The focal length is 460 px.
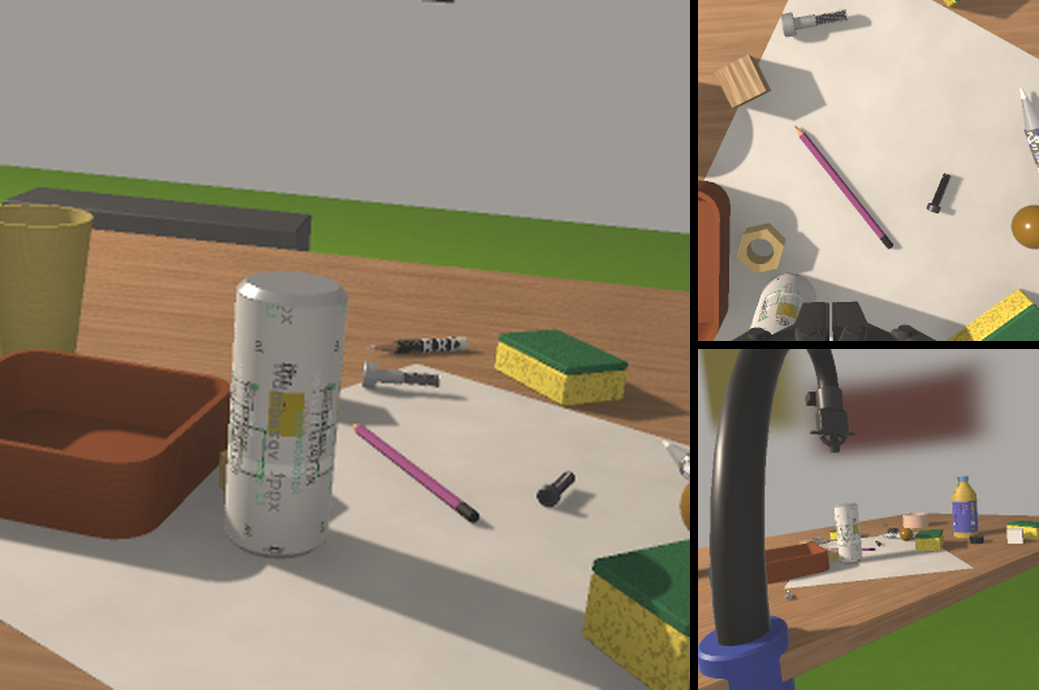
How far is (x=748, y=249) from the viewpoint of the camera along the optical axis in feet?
1.35

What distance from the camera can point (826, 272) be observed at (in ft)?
1.43

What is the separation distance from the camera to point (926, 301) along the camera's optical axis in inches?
17.65

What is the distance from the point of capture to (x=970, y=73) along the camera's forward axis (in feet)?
1.36

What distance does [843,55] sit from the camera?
0.40 meters

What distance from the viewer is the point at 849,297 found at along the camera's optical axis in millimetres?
442

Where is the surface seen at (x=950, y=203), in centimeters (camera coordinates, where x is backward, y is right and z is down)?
(-43.3, 7.6, 3.1)

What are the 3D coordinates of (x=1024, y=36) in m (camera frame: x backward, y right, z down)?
(-0.413, 0.135, -0.116)

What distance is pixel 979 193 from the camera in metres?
0.43

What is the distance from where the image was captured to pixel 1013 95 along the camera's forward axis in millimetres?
421

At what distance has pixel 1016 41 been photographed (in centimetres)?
41.3
